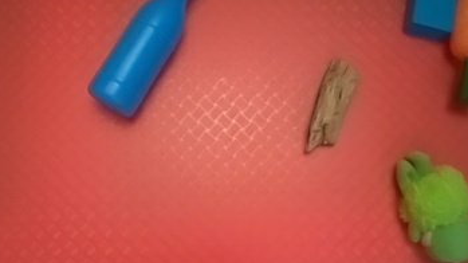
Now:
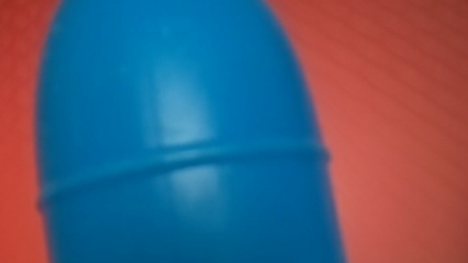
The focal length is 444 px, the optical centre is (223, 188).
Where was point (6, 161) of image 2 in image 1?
[62, 27]
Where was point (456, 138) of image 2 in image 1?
[308, 44]
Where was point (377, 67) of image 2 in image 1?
out of view
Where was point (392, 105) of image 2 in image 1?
[276, 21]
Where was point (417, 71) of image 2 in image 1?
[293, 4]
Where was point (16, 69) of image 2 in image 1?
out of view
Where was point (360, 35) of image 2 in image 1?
out of view
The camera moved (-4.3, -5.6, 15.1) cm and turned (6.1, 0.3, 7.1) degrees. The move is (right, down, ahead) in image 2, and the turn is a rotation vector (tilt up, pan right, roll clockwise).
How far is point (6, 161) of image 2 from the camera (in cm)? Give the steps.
In image 1: (62, 27)
Lens distortion: too large to triangulate
Depth ≈ 17.1 cm
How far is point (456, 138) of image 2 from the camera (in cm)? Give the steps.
In image 1: (308, 44)
Lens distortion: too large to triangulate
Depth ≈ 16.9 cm
